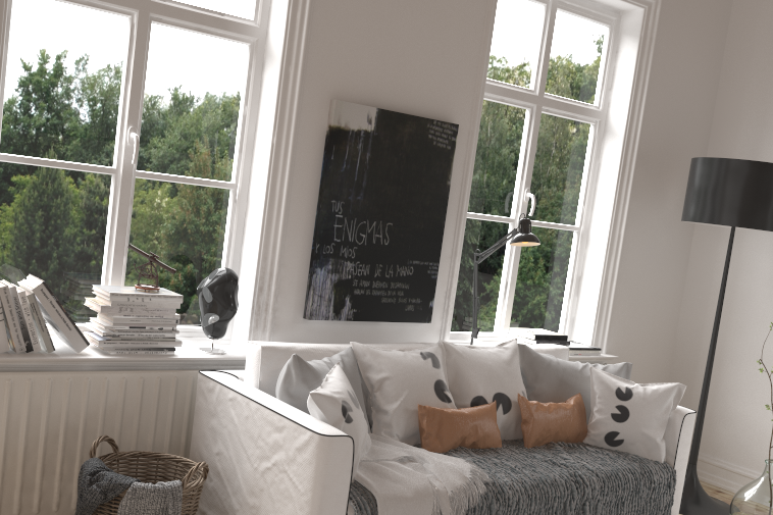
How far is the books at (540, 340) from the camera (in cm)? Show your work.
Opposite edges: (516, 337), (568, 340)
Physical size ≈ 27.3 cm
Apparent size = √((568 - 516)² + (340 - 337)²) = 52 px
Focal length ≈ 900 px
Depth = focal length · physical size / apparent size = 900 · 27.3 / 52 = 472.5 cm
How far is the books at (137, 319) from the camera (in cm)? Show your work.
Opposite edges: (98, 318), (178, 318)
Physical size ≈ 30.3 cm
Apparent size = 178 - 98 = 80 px
Depth = focal length · physical size / apparent size = 900 · 30.3 / 80 = 340.9 cm
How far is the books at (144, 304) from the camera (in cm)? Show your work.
Opposite edges: (92, 300), (182, 300)
Physical size ≈ 33.9 cm
Apparent size = 182 - 92 = 90 px
Depth = focal length · physical size / apparent size = 900 · 33.9 / 90 = 339.0 cm
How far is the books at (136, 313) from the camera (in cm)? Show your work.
Opposite edges: (96, 312), (177, 315)
Physical size ≈ 30.6 cm
Apparent size = √((177 - 96)² + (315 - 312)²) = 81 px
Depth = focal length · physical size / apparent size = 900 · 30.6 / 81 = 340.0 cm
